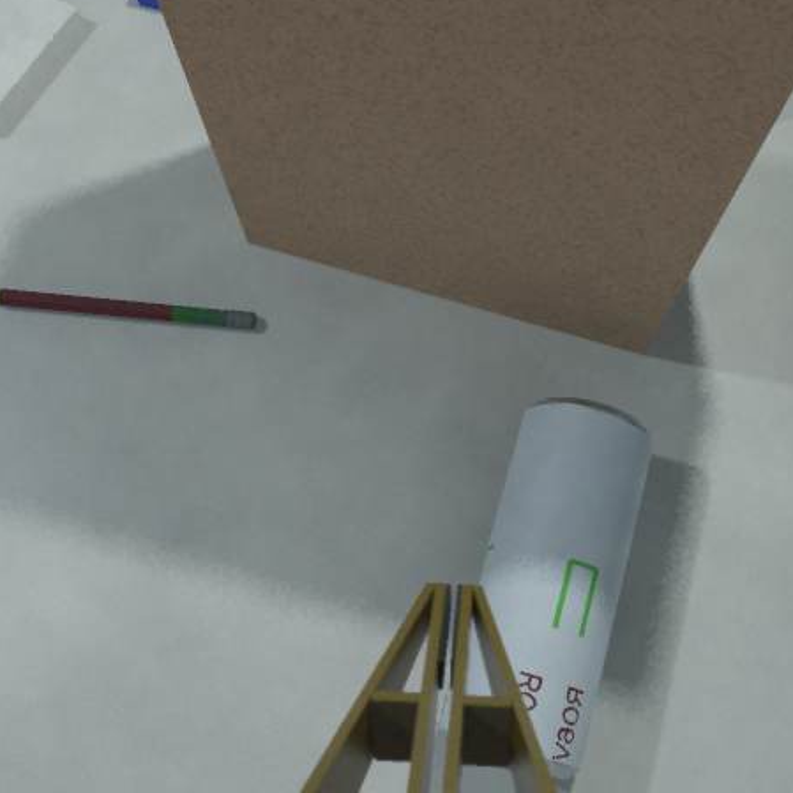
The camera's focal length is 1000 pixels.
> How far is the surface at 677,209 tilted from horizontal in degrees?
90 degrees
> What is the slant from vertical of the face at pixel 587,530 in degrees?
75 degrees
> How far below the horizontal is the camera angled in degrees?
72 degrees
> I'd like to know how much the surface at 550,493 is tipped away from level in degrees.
22 degrees
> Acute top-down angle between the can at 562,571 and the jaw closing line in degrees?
77 degrees
